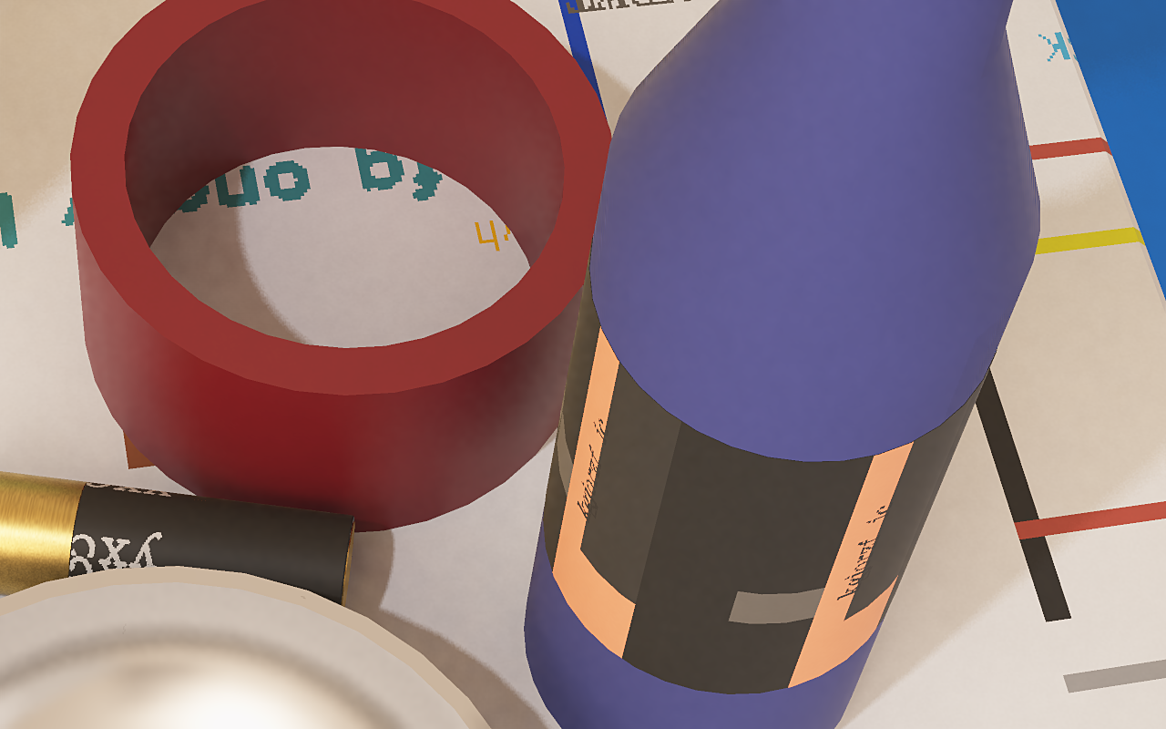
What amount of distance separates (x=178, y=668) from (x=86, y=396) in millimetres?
67

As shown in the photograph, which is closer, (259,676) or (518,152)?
(259,676)

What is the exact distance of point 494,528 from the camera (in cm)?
51.8

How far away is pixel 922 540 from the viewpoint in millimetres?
525

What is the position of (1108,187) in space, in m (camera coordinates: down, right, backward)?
(-0.035, 0.104, -0.572)

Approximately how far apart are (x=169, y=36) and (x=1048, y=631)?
0.622ft

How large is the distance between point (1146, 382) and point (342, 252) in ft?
0.508

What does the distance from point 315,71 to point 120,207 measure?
63 millimetres

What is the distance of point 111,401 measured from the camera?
0.517 metres

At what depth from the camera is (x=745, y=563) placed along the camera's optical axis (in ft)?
1.388

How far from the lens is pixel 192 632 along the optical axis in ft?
1.564

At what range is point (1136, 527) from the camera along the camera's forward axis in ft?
1.742

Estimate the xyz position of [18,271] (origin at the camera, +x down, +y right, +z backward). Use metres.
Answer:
(-0.017, -0.105, -0.536)

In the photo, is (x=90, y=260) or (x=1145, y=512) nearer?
(x=90, y=260)

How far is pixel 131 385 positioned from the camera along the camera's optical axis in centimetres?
50.1

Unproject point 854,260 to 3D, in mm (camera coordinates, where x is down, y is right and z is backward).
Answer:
(-13, 35, -366)

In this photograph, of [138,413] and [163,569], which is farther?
[138,413]

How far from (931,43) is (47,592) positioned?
19.3 centimetres

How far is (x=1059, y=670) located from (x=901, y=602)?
0.031 metres

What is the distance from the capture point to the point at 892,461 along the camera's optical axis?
403 millimetres

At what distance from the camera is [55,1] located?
0.570 meters
